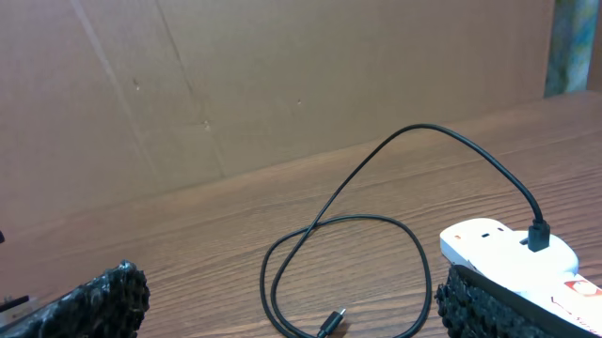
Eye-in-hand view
Which side of the fingers is the black plug at (538, 243) on, and how far over?
1. right: 183 millimeters 2. left: 183 millimeters
1
how much further does the gripper need to advance to be level with the black plug at (538, 243)
1. 56 millimeters 2. 235 millimeters 3. 481 millimeters 4. 115 millimeters
4
